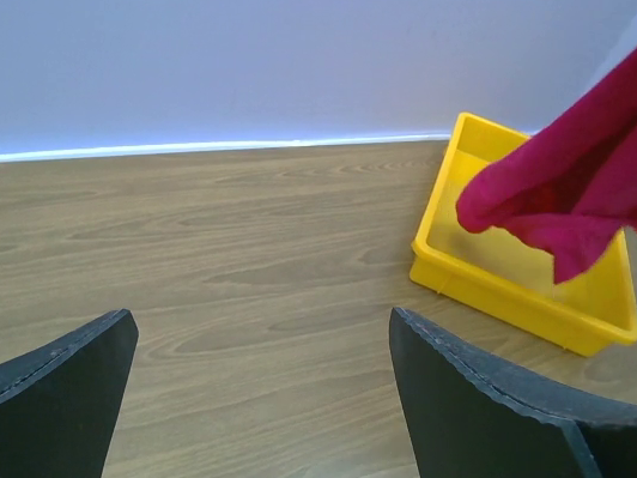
To be in line with the yellow tray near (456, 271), the fingertips should slide 19.5 cm to the right.
The distance separating the fabric near (581, 181) from the fingertips is 38.7 cm.
Along the tool axis, the yellow tray sits beyond the tool tip by 22.8 cm.
